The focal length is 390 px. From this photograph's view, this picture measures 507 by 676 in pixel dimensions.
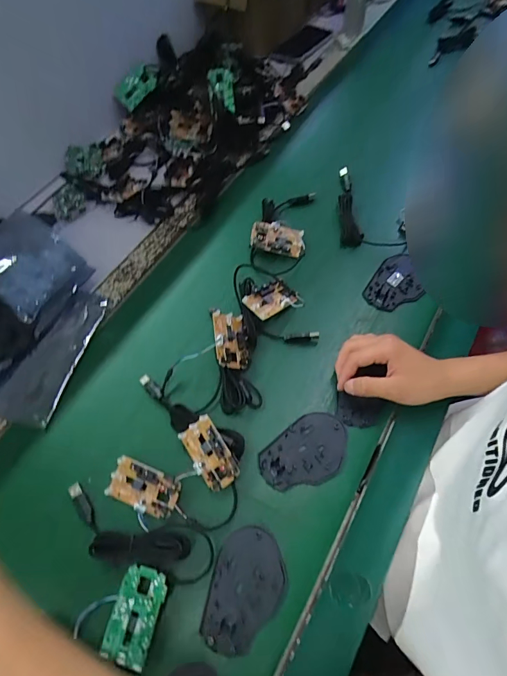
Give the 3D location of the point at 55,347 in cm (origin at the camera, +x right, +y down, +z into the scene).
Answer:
(-27.3, 1.4, 54.9)

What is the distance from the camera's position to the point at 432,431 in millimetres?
457

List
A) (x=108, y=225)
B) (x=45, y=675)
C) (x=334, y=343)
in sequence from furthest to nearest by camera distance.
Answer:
(x=108, y=225) > (x=334, y=343) > (x=45, y=675)

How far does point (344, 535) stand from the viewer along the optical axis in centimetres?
41.2

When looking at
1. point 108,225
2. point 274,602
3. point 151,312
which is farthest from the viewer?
point 108,225

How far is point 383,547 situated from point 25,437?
0.439 metres

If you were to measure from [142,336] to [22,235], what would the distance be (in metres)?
0.264

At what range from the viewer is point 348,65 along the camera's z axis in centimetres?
88.5

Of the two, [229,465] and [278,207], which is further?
[278,207]

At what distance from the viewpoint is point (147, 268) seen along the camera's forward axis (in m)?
0.608

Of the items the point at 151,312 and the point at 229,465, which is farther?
the point at 151,312

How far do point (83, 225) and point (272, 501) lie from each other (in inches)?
21.12

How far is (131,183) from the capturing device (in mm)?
699

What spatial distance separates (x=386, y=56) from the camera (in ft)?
2.925

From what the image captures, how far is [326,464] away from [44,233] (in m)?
0.563

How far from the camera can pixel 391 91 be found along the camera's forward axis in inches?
34.33

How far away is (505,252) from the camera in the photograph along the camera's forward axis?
1125mm

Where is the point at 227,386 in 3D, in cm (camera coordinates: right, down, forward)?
(-3.2, 6.2, 49.5)

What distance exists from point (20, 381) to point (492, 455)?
0.546m

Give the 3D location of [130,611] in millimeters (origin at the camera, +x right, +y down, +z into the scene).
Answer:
(-119, 266, 381)

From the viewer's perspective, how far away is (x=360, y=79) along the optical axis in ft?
2.838

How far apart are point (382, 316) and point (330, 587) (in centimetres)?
34.0

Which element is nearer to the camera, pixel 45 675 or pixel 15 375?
pixel 45 675
